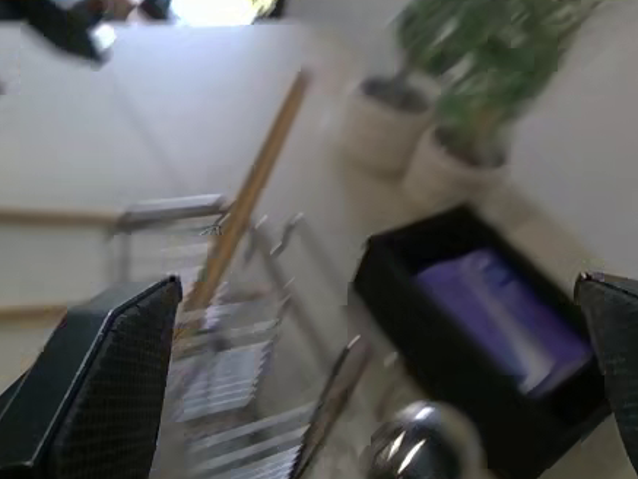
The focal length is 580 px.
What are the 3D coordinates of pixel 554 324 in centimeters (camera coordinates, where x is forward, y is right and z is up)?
(48.4, 19.5, -7.1)

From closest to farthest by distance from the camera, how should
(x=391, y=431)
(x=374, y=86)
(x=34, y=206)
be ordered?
(x=391, y=431) < (x=34, y=206) < (x=374, y=86)

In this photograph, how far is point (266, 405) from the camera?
39.2 centimetres

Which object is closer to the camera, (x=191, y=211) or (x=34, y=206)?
(x=191, y=211)

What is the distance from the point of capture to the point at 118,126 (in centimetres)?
59.1

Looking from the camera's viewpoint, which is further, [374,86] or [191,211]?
[374,86]

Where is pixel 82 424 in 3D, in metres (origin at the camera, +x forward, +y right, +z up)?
(0.062, -0.026, -0.021)

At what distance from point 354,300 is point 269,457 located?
17.9 cm

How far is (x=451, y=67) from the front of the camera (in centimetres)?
55.6

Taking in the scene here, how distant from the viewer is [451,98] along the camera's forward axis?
56.8 centimetres

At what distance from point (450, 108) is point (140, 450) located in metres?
0.542

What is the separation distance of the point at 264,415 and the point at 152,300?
0.319 m

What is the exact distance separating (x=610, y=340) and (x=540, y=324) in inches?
16.21

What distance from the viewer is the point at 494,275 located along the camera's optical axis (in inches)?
19.94

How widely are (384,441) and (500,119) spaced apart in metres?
0.454

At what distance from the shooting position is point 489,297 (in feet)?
1.588

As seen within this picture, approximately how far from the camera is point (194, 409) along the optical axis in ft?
1.211

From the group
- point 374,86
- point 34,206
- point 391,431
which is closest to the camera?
point 391,431

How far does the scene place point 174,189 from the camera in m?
0.543

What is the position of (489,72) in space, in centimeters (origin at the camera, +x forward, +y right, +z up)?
(53.1, 15.4, 15.1)

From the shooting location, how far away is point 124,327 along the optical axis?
0.075 meters
